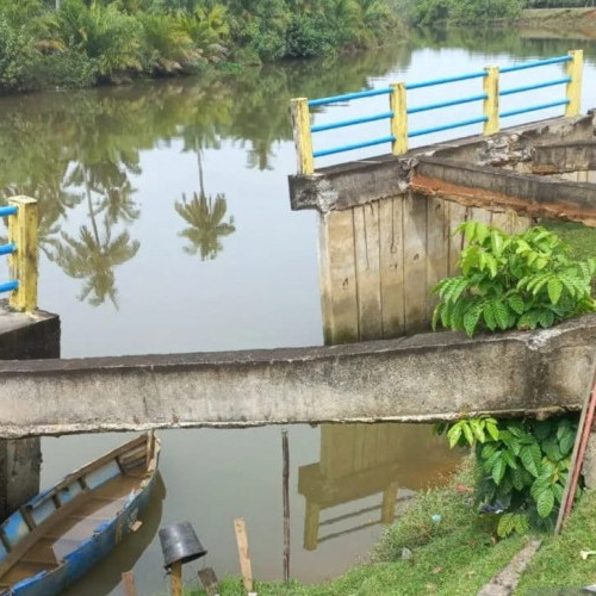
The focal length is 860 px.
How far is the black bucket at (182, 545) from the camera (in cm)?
521.9
